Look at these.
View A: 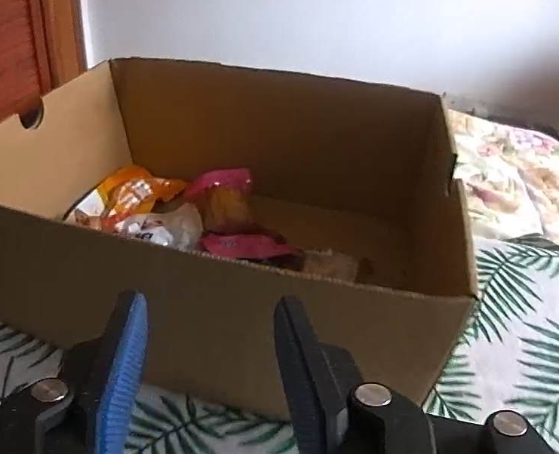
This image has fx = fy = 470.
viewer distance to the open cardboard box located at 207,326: 21.4 cm.
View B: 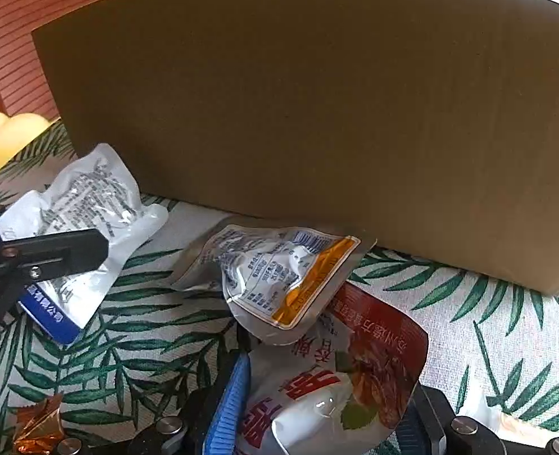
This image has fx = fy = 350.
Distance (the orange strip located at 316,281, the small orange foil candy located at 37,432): 11.9 cm.
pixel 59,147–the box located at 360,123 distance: 30.9 cm.
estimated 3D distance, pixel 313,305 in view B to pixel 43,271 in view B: 10.4 cm.
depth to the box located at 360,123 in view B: 11.9 cm.
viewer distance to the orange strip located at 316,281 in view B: 12.5 cm.
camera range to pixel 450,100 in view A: 195.1 cm.
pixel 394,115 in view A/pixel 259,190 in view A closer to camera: Pixel 394,115 in view A.
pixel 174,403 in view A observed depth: 26.2 cm.
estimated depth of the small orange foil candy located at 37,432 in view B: 8.5 cm.
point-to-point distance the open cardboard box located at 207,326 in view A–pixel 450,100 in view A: 201.0 cm.
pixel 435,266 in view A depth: 25.4 cm.
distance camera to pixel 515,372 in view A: 28.6 cm.
